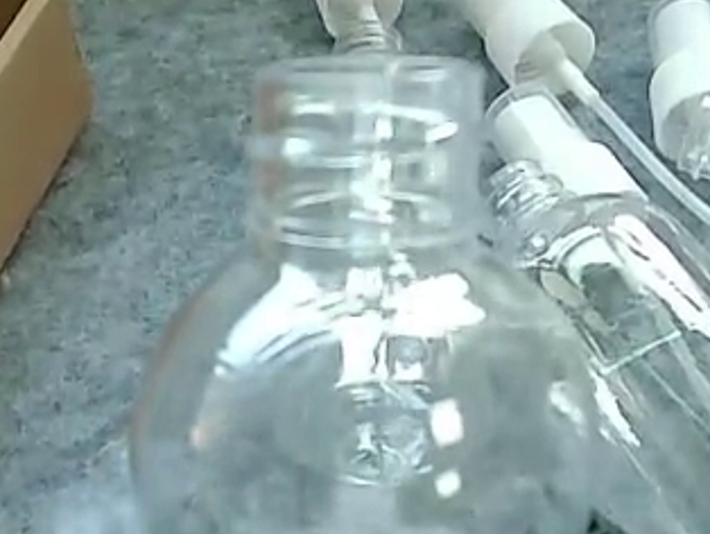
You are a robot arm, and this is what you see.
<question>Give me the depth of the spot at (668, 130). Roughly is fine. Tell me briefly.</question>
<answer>0.25 m.</answer>
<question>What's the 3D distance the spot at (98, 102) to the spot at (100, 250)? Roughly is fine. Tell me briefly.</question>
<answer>Best guess: 0.06 m.</answer>
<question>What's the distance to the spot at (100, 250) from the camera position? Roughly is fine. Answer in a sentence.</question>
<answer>It's 0.25 m away.</answer>
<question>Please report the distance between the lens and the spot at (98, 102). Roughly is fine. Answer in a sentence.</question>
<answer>It's 0.29 m away.</answer>
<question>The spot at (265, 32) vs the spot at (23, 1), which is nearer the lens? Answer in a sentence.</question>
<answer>Pretty sure it's the spot at (23, 1).</answer>
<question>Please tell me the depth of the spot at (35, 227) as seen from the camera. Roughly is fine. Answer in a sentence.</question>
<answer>It's roughly 0.26 m from the lens.</answer>
